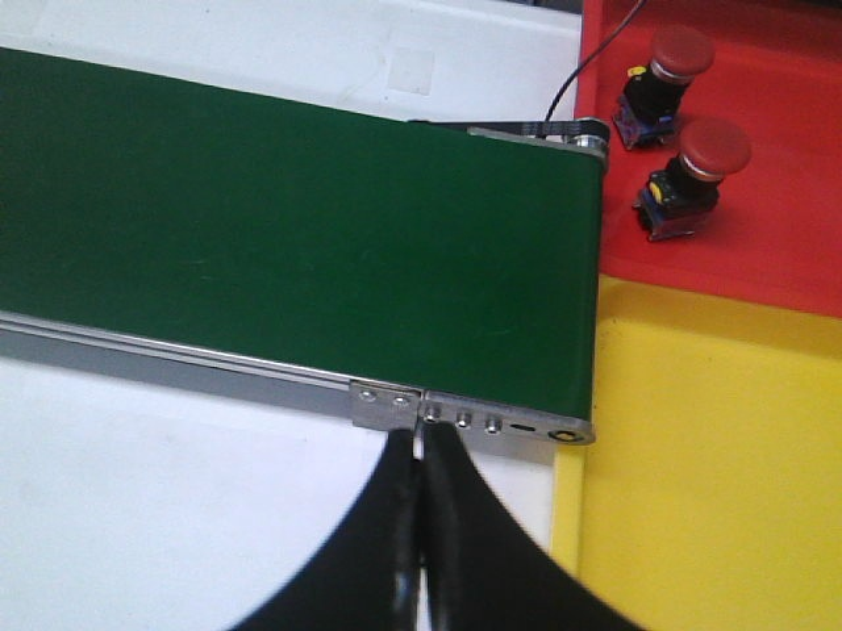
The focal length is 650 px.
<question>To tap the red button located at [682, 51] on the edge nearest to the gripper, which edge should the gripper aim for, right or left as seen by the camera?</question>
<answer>left</answer>
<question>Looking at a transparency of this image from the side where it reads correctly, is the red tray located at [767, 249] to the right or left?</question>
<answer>right</answer>
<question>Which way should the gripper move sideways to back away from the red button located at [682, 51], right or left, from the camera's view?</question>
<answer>left</answer>
